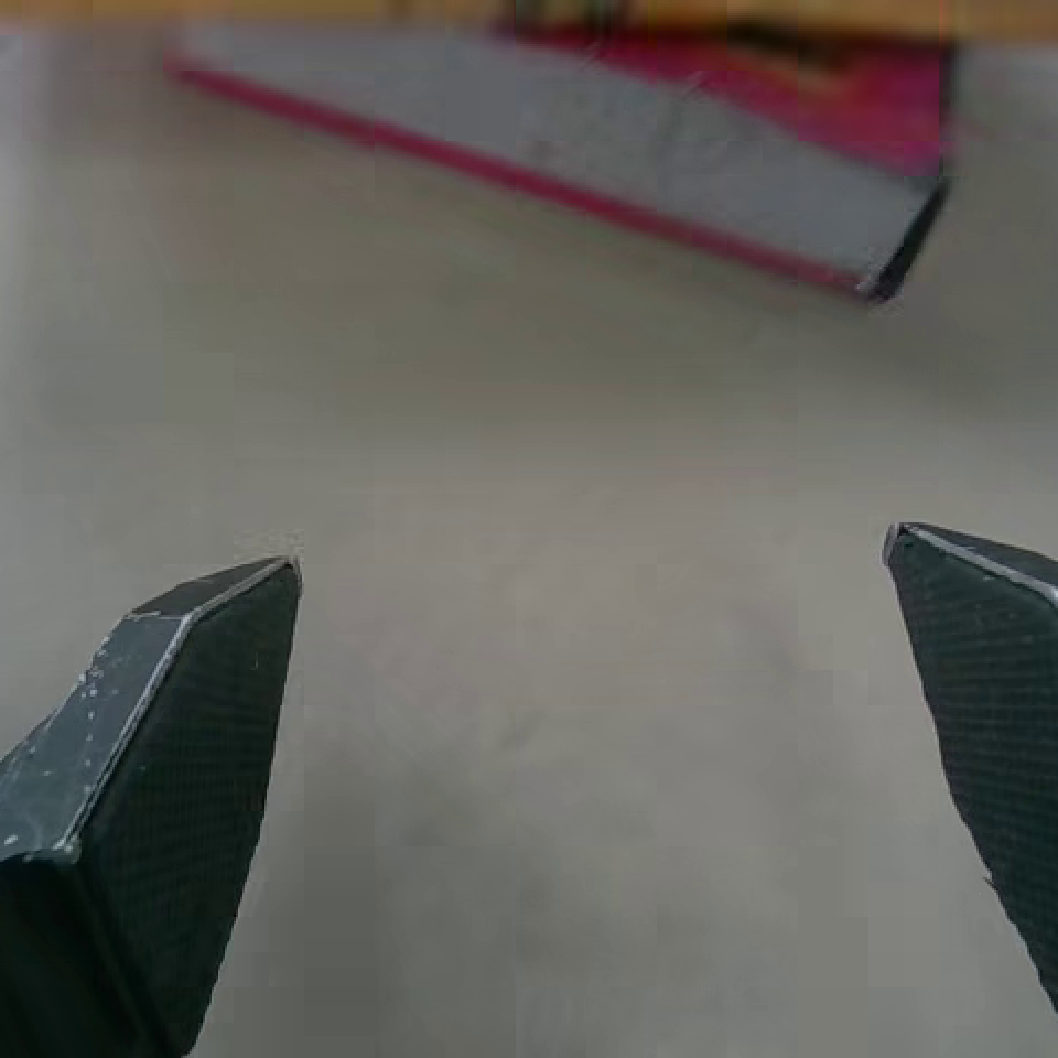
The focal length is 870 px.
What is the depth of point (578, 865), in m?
0.11
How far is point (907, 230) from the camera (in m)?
0.16
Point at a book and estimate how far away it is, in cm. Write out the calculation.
Pixel: (776, 153)
Opposite edges: (320, 127), (946, 175)
Apparent size = sqrt((946 - 320)**2 + (175 - 127)**2) = 628 px
Physical size ~ 12.2 cm
Depth = focal length * physical size / apparent size = 870 * 12.2 / 628 = 16.9 cm
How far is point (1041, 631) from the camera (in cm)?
7.4
